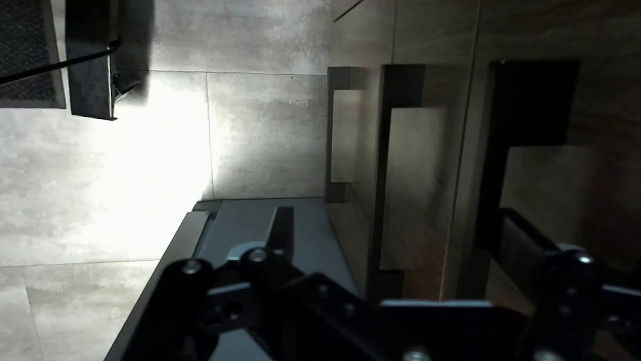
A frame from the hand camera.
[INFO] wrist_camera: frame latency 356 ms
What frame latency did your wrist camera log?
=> The wrist camera logged a frame latency of 356 ms.
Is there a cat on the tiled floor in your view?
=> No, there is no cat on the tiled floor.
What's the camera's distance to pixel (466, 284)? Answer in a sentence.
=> The image puts pixel (466, 284) at a depth of 18.9 cm.
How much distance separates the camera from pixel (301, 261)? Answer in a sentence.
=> The image puts pixel (301, 261) at a depth of 62.6 cm.
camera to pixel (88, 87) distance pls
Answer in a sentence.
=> The estimated depth of pixel (88, 87) from the camera is 67.5 cm.
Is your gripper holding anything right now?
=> No object can be seen held in my gripper.
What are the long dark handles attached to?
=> The wooden drawer fronts
